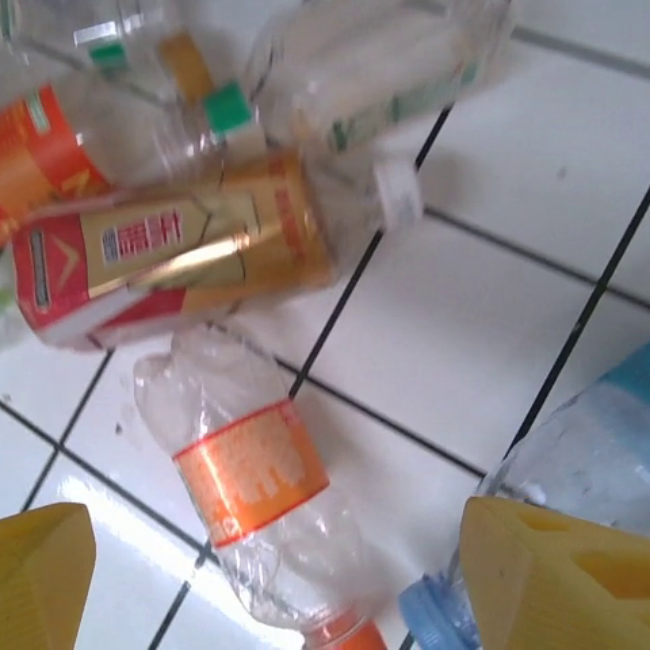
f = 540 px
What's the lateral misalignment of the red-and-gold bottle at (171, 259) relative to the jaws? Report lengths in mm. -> Left 41 millimetres
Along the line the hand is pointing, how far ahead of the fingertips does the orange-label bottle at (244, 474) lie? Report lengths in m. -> 0.09 metres
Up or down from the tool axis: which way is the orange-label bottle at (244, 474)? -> Down
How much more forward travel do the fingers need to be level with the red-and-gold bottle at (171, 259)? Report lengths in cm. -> 14 centimetres
